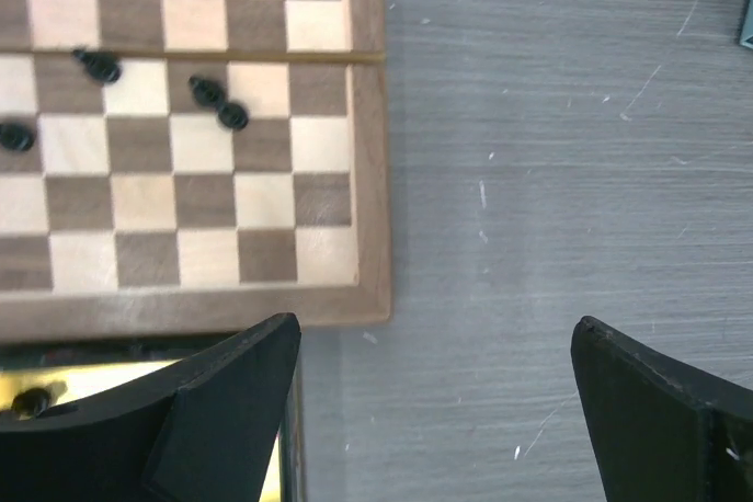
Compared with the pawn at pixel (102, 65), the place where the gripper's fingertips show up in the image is lower.
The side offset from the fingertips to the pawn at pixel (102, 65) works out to 0.165m to the left.
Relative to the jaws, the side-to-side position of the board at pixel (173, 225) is 0.138m to the left.
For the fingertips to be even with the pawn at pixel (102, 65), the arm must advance 0.147m.
